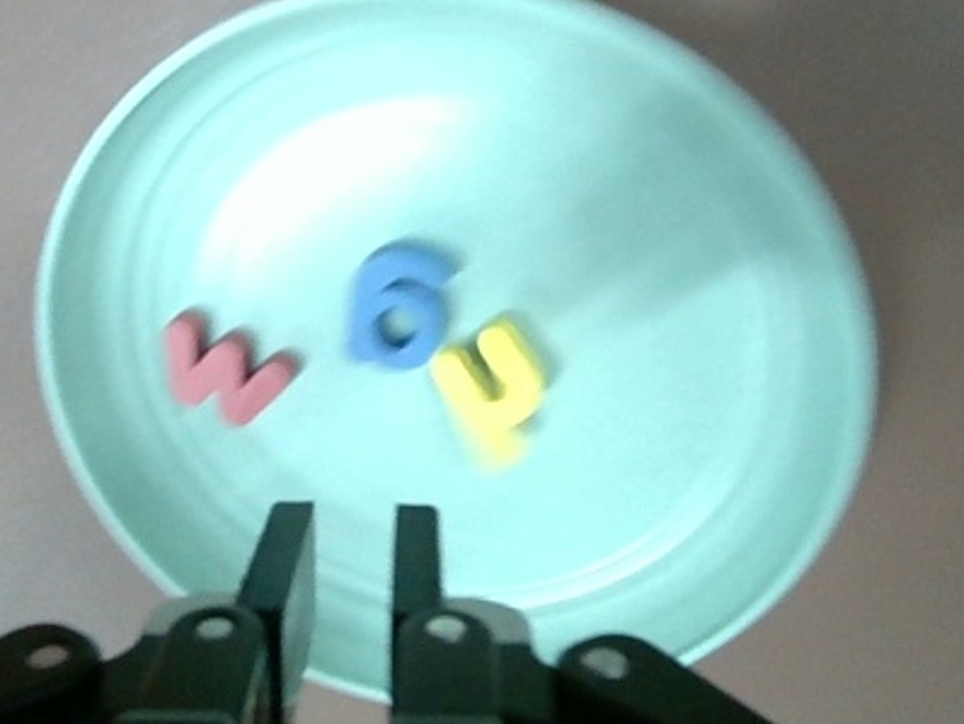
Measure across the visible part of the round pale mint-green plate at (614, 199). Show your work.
Real span ≈ 19.6 cm
Edges: (43, 372), (861, 281)
Span in the image = √((861 − 43)² + (372 − 281)²) = 823 px
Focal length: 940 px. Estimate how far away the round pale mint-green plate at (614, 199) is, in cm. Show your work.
Distance from the camera = focal length × real span / span in the image = 940 × 19.6 / 823 = 22.4 cm
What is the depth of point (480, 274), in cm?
23.6
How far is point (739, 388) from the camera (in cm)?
23.1
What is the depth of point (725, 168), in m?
0.204
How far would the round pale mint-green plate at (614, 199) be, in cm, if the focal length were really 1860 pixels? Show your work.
Distance from the camera = focal length × real span / span in the image = 1860 × 19.6 / 823 = 44.3 cm
